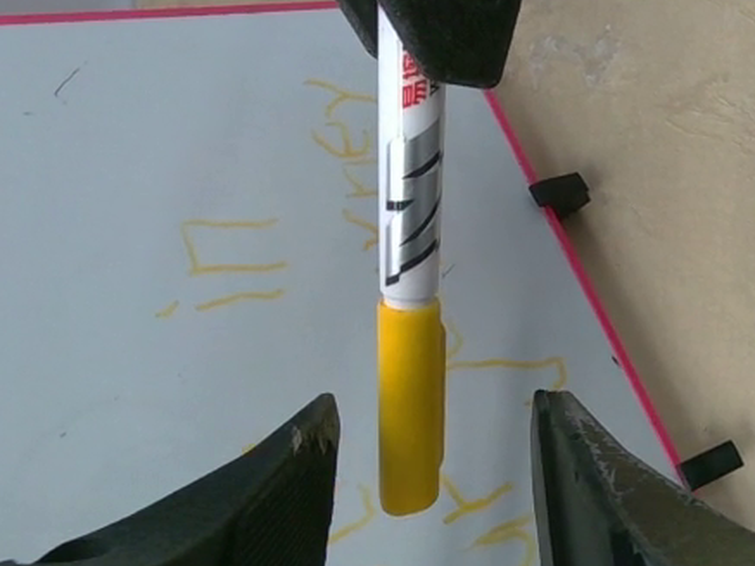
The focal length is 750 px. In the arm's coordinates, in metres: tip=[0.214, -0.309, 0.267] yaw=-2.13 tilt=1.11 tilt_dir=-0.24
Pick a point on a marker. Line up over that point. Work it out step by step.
Marker: pixel (408, 95)
Spot straight below the gripper: (748, 418)
Error right in the picture: about 0.022 m (measured in the arm's xy plane; from this camera angle, the point appears left of the landing spot)
Error up in the picture: about 0.044 m
Picture right, in the arm's axes = (cos(yaw), sin(yaw)) = (cos(-2.13), sin(-2.13)) = (-0.531, -0.848)
Picture up, in the arm's axes = (-sin(yaw), cos(yaw)) = (0.848, -0.531)
Move = error right * picture right + error up * picture up = 0.022 * (-0.531, -0.848) + 0.044 * (0.848, -0.531) = (0.026, -0.042) m
Goal = tip + move = (0.214, -0.309) + (0.026, -0.042) = (0.240, -0.351) m
Distance to move = sqrt(0.026^2 + (-0.042)^2) = 0.049 m
Already lined up (within 0.02 m)? 0.049 >= 0.02, so no
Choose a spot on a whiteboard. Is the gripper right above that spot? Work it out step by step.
Whiteboard: pixel (107, 166)
Spot straight below the gripper: (748, 418)
Error right in the picture: about -0.224 m
Error up in the picture: about 0.110 m
Picture right, in the arm's axes = (cos(yaw), sin(yaw)) = (cos(-2.13), sin(-2.13)) = (-0.531, -0.848)
Picture up, in the arm's axes = (-sin(yaw), cos(yaw)) = (0.848, -0.531)
Move = error right * picture right + error up * picture up = -0.224 * (-0.531, -0.848) + 0.110 * (0.848, -0.531) = (0.212, 0.132) m
Goal = tip + move = (0.214, -0.309) + (0.212, 0.132) = (0.426, -0.177) m
Distance to move = sqrt(0.212^2 + 0.132^2) = 0.250 m
Lined up (within 0.02 m)? 0.250 >= 0.02, so no
